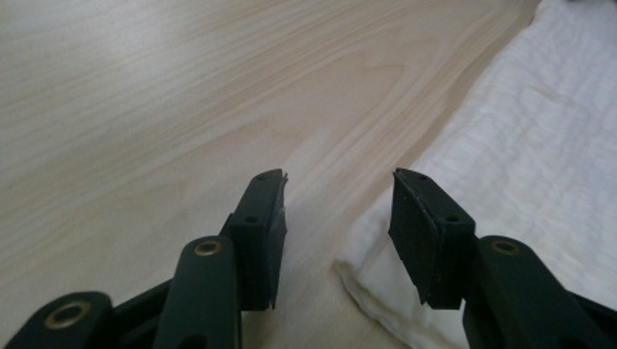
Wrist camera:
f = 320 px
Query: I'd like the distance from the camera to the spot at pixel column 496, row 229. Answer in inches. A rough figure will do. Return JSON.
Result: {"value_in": 5}
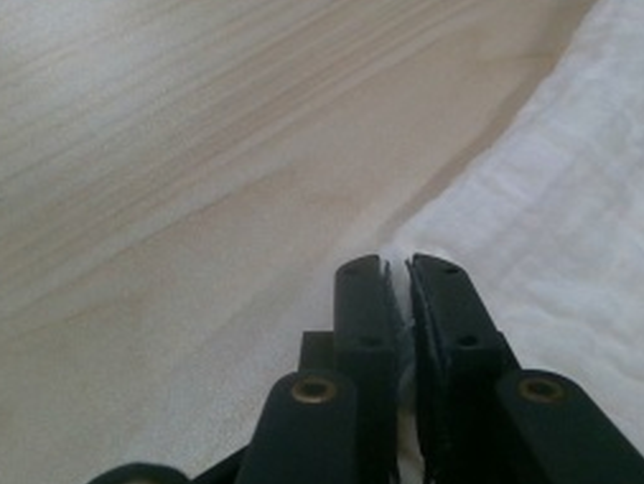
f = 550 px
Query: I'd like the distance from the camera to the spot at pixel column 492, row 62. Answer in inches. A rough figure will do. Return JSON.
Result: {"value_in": 6}
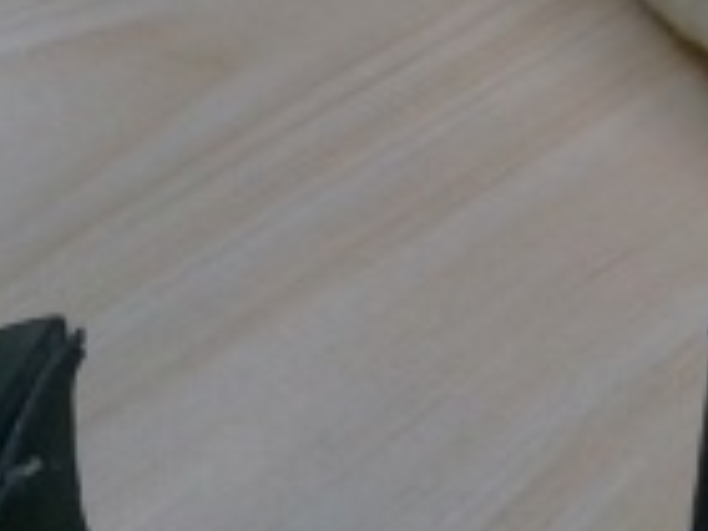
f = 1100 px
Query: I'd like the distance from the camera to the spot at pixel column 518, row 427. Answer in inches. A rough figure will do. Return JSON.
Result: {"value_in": 7}
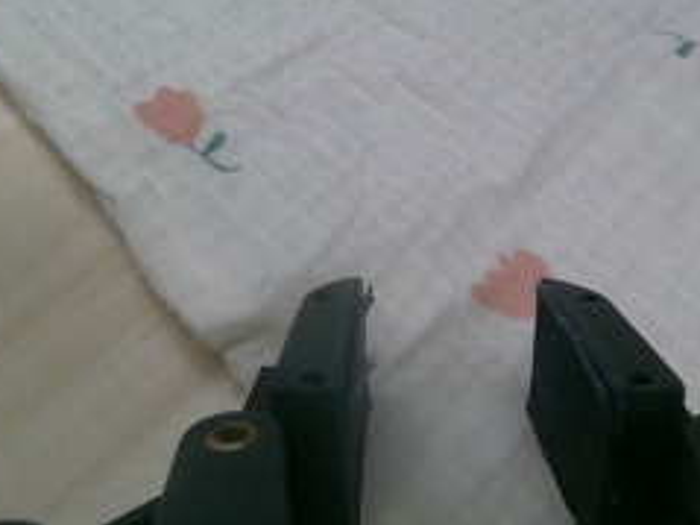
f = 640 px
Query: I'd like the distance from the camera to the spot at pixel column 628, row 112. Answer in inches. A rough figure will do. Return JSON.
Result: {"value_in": 6}
